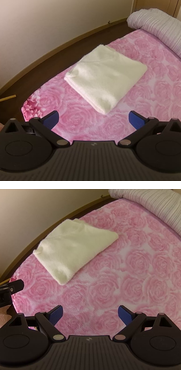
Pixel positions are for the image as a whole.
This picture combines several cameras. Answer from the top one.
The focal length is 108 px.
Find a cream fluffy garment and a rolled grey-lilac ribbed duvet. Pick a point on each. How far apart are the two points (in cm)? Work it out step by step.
Cream fluffy garment: pixel (105, 78), depth: about 38.8 cm
Rolled grey-lilac ribbed duvet: pixel (175, 36), depth: about 52.6 cm
Offset in the image plane: about 60.5 cm
Depth offset = 52.6 - 38.8 = 13.8 cm
Straight-line distance = sqrt(offset in the image plane^2 + depth offset^2) = sqrt(60.5^2 + 13.8^2) = 62.1 cm
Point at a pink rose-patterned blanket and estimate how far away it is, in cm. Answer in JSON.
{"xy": [161, 97], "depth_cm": 43.3}
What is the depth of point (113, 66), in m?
0.421
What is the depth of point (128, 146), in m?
0.057
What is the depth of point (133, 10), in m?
1.690
